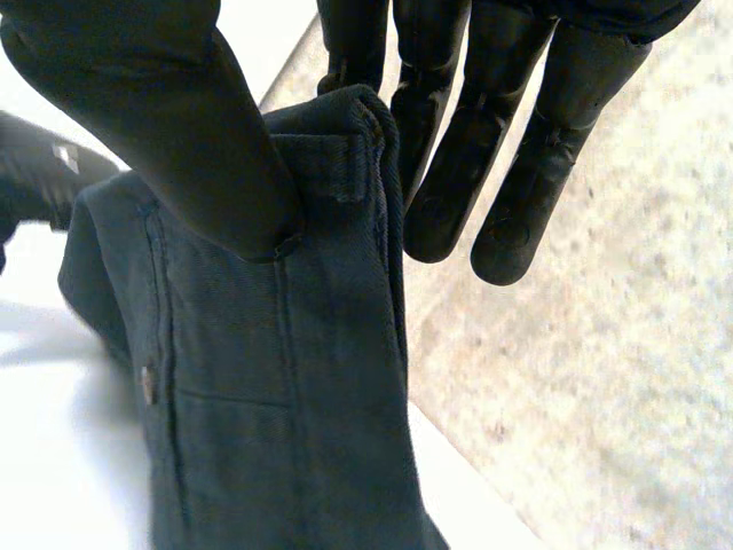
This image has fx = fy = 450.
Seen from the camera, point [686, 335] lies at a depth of 0.575 m.
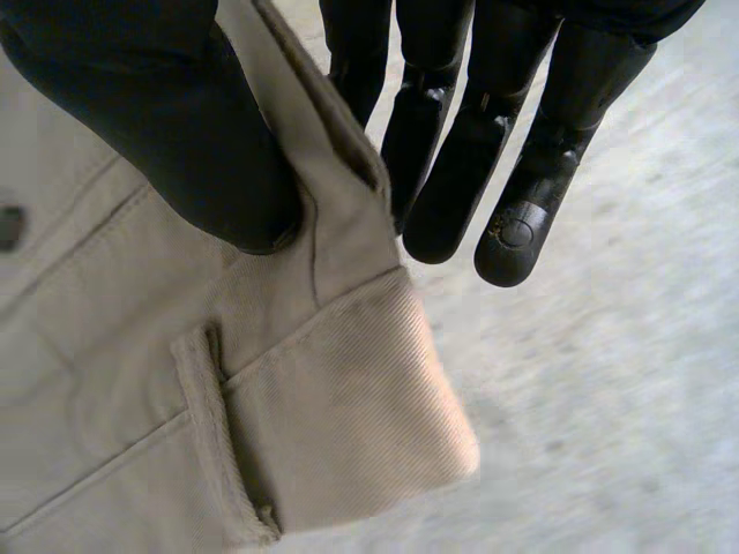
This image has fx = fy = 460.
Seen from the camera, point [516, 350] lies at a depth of 0.526 m.
